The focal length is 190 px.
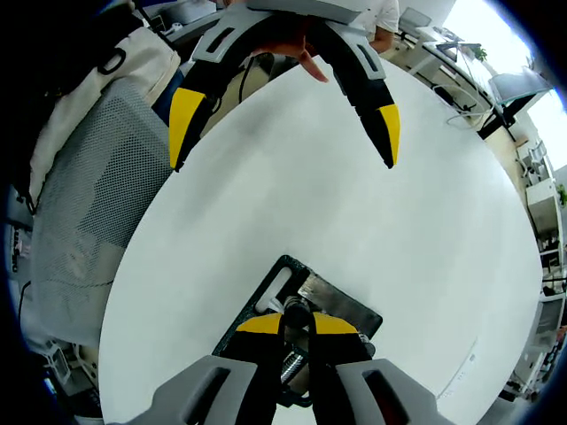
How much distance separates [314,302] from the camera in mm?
142

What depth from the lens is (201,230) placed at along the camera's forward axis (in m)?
0.20

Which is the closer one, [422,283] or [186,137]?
[186,137]

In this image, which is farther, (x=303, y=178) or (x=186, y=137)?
(x=303, y=178)

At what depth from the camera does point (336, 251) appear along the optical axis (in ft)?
0.64

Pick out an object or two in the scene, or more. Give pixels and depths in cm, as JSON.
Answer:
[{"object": "dark rubber stopper", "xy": [297, 311], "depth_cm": 11.5}]

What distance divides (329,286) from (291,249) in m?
0.06

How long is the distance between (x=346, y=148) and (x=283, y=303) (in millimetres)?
197

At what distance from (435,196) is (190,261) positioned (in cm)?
33.7

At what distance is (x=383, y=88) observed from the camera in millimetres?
98

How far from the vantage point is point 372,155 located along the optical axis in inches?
8.69

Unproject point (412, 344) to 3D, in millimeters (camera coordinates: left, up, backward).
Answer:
(-159, -159, -170)

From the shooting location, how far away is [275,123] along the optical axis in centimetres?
22.6

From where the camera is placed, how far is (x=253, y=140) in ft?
0.72

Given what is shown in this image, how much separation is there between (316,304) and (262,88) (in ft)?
1.01

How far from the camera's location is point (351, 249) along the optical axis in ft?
0.64

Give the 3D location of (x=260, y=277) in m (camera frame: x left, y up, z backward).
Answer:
(0.033, -0.056, -0.188)

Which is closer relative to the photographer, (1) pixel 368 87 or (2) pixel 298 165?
(1) pixel 368 87
